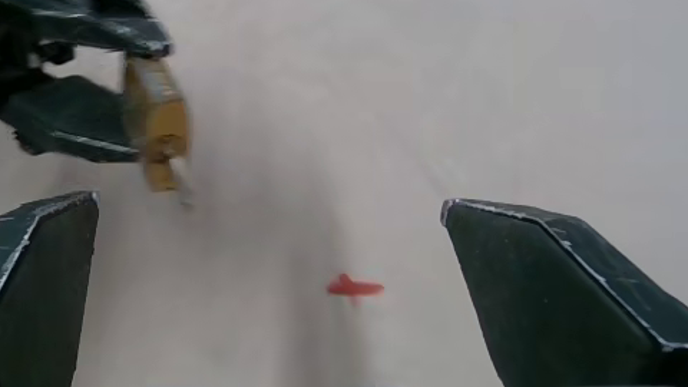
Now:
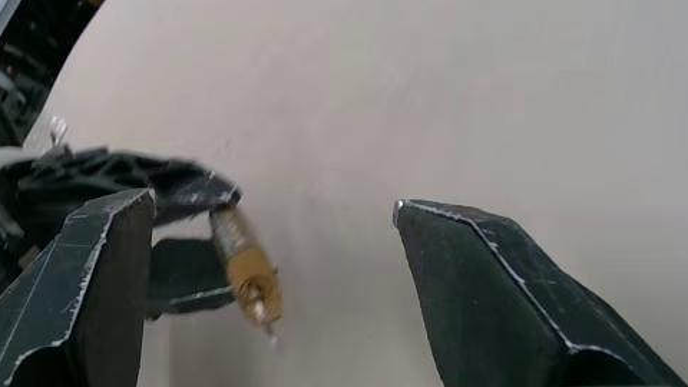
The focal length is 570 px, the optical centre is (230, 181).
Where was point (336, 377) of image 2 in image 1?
[251, 205]
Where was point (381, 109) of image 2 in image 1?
[360, 1]
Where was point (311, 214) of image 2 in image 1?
[262, 72]
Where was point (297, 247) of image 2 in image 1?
[239, 97]
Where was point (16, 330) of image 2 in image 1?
on the gripper
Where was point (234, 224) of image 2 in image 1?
moved
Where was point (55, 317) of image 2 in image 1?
on the gripper
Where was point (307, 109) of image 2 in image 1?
out of view
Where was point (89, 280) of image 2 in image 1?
on the gripper
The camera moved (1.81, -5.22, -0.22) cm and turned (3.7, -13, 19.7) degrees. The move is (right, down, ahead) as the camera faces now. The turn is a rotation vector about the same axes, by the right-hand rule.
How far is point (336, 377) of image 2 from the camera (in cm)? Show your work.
Match in image 1: (251, 205)
Lens distortion: small
With the camera's turn undone = (251, 205) rotated by (-3.7, 13, -19.7) degrees = (395, 211)
Parallax in y = 211 − 377 = -166 px
Pixels from centre = 211 − 181 = 30 px
Depth = (focal length × move down − pixels from centre × move ahead) / parallax = (570 × (-5.22) − 30 × (-0.22)) / (-166) = (-2975.4 − (-6.6)) / (-166) = -2968.8 / (-166) = 17.9 cm
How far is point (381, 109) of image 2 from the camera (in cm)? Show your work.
Match in image 1: (360, 1)
Lens distortion: small
With the camera's turn undone = (360, 1) rotated by (-3.7, 13, -19.7) degrees = (431, -28)
Parallax in y = -28 − 109 = -137 px
Pixels from centre = -28 − 181 = -209 px
Depth = (focal length × move down − pixels from centre × move ahead) / parallax = (570 × (-5.22) − (-209) × (-0.22)) / (-137) = (-2975.4 − 45.98) / (-137) = -3021.38 / (-137) = 22.1 cm
